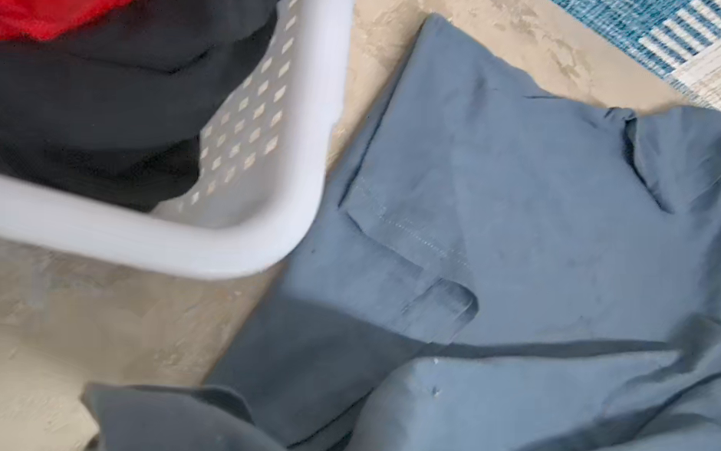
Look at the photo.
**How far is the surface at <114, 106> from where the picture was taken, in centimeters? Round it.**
17cm

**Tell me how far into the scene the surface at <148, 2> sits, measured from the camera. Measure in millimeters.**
160mm

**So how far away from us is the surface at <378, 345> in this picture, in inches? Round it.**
11in

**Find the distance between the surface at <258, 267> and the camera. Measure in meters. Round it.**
0.16m

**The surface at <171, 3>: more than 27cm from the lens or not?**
Nope

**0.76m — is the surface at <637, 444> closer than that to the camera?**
Yep

